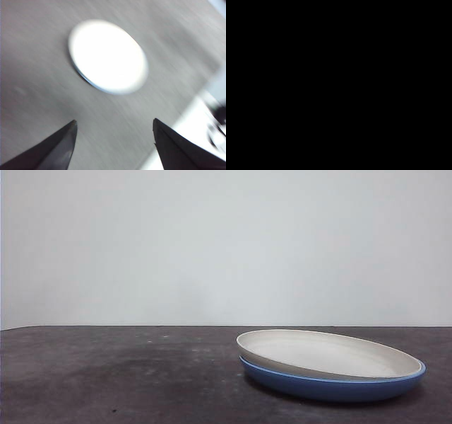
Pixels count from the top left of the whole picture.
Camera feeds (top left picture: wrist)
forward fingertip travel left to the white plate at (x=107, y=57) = 0.333 m
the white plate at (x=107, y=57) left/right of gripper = left
